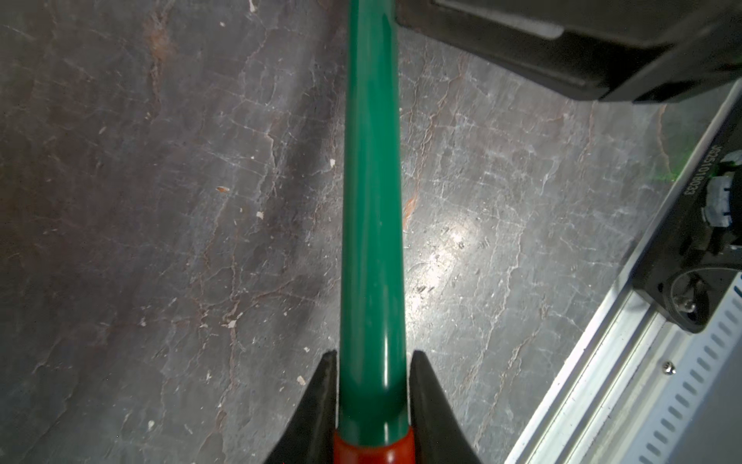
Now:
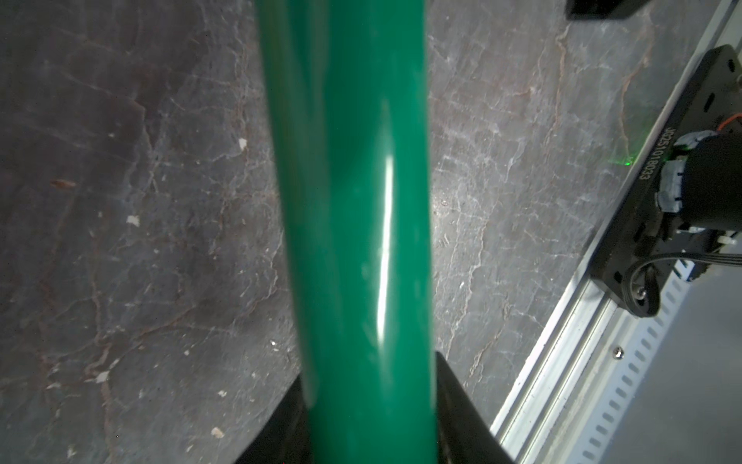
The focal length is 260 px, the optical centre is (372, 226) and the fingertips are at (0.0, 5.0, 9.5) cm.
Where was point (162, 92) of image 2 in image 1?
[284, 128]
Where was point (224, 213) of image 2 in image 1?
[317, 212]
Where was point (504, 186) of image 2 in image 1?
[540, 198]
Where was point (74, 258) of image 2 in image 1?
[224, 239]
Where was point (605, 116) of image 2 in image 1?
[641, 136]
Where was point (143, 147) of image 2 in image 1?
[270, 165]
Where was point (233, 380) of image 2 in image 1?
[315, 340]
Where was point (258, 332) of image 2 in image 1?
[334, 304]
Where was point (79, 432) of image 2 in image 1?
[214, 362]
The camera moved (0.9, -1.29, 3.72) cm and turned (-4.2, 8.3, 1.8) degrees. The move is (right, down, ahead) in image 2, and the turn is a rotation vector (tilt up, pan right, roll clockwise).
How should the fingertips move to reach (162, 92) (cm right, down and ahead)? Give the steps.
Match in image 1: (284, 128)
Lens distortion: small
With the camera's turn undone = (284, 128) rotated by (4.2, -8.3, -1.8) degrees = (232, 102)
Disparity in x = 232 - 162 = 70 px
Pixels from centre = 232 - 372 = -140 px
Depth = (focal length * move right - pixels from centre * move ahead) / disparity = (260 * 0.9 - (-140) * 3.72) / 70 = (234 - (-520.8)) / 70 = 754.8 / 70 = 10.8 cm
Right of the camera: about -8.8 cm
Down from the camera: about -5.2 cm
From the fingertips = (right, down, depth) - fingertips = (-8.8, -5.2, 10.8) - (0.0, 5.0, 9.5) = (-8.8, -10.2, 1.3) cm
Between the fingers? no
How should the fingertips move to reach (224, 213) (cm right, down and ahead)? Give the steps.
Match in image 1: (317, 212)
Lens distortion: small
With the camera's turn undone = (317, 212) rotated by (4.2, -8.3, -1.8) degrees = (275, 194)
Disparity in x = 275 - 224 = 51 px
Pixels from centre = 275 - 372 = -97 px
Depth = (focal length * move right - pixels from centre * move ahead) / disparity = (260 * 0.9 - (-97) * 3.72) / 51 = (234 - (-360.84)) / 51 = 594.84 / 51 = 11.7 cm
Right of the camera = (x - centre x) * depth / focal length = (224 - 372) * 11.7 / 260 = -6.7 cm
Down from the camera = (y - centre y) * depth / focal length = (213 - 226) * 11.7 / 260 = -0.6 cm
From the fingertips = (right, down, depth) - fingertips = (-6.7, -0.6, 11.7) - (0.0, 5.0, 9.5) = (-6.7, -5.6, 2.2) cm
Between the fingers? no
